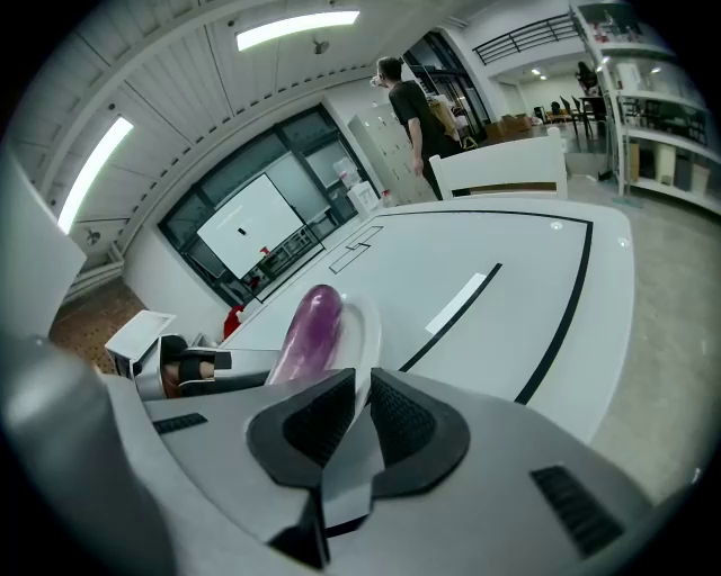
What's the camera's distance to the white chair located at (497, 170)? 30.2 centimetres
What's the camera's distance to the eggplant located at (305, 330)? 15.4 centimetres
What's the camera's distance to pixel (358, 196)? 233.7 centimetres
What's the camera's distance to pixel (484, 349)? 10.1 centimetres
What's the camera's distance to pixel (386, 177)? 253.8 centimetres
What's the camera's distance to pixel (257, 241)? 196.2 centimetres
